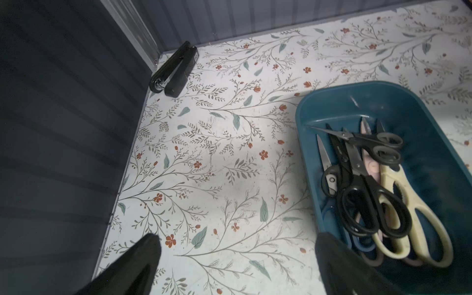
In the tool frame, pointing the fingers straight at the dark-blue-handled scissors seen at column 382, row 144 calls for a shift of 21.9 cm to the right and 2.1 cm down.
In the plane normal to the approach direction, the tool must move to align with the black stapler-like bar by 16.6 cm to the left and 4.4 cm up.
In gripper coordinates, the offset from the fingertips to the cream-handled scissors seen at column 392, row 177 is 22.2 cm to the right, 5.4 cm down and 12.7 cm forward.
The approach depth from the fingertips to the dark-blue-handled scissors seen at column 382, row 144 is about 15.8 cm.
